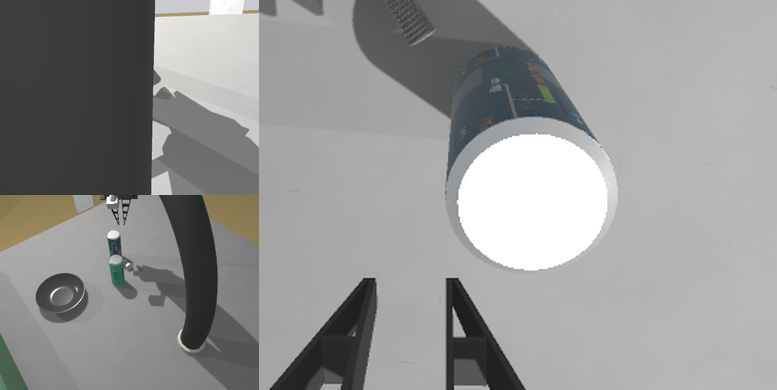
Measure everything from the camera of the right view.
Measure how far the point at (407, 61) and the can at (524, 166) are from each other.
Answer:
About 142 millimetres, straight-line.
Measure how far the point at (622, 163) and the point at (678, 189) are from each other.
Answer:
About 33 millimetres, straight-line.
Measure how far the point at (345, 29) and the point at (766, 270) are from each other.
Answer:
About 262 millimetres, straight-line.
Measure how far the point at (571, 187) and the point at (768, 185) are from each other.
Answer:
About 192 millimetres, straight-line.
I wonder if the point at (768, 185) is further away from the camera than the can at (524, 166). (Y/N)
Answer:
Y.
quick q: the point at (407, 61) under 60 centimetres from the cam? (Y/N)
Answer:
Y.
